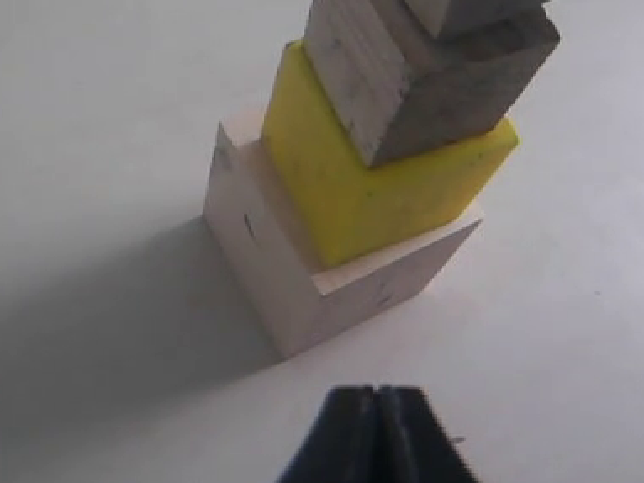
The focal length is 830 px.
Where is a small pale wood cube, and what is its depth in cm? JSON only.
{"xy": [409, 93], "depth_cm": 22.1}
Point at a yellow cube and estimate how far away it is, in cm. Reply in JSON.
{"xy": [357, 207], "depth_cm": 26.3}
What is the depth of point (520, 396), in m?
0.39
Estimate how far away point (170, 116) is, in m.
0.41
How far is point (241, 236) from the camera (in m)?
0.35
